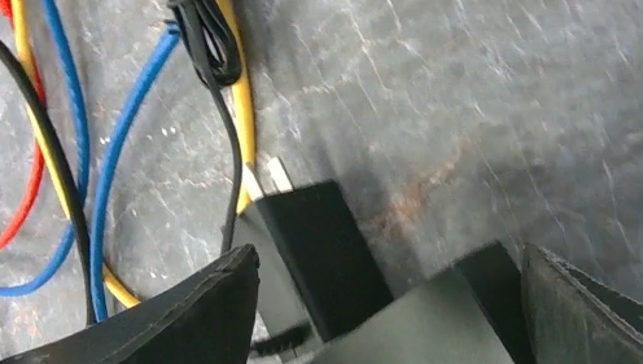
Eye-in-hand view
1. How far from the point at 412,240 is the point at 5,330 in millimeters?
429 mm.
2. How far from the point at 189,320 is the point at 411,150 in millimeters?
92 mm.
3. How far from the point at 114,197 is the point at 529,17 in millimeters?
241 mm.
